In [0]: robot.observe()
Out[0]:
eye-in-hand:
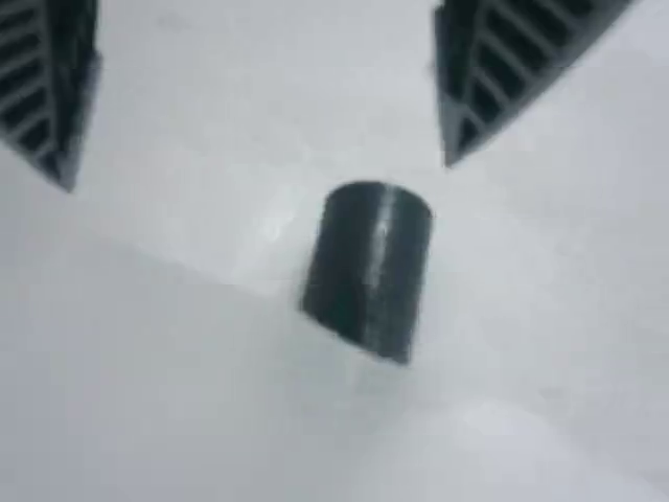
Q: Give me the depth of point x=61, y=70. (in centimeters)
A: 7.7
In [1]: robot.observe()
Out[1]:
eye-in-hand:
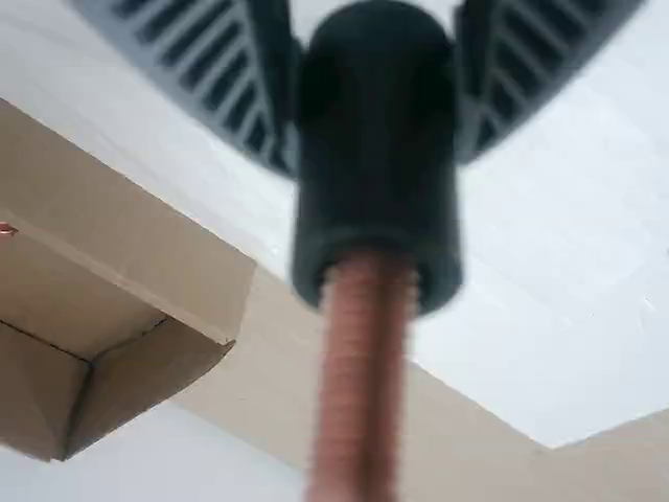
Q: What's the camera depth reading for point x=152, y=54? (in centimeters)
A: 9.6
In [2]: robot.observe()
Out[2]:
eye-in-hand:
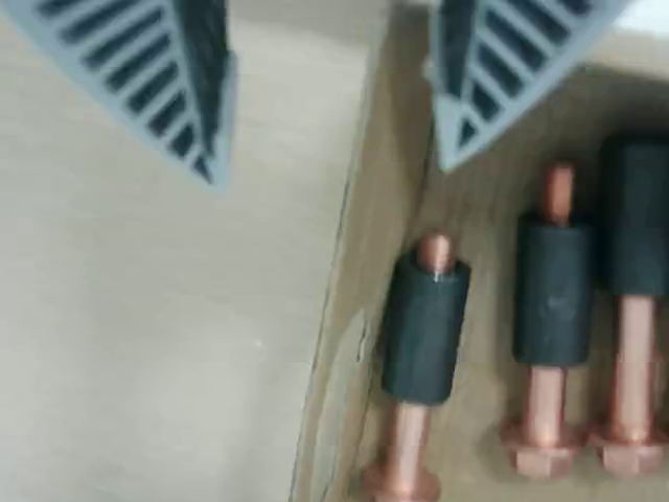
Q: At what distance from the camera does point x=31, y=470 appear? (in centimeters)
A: 19.5
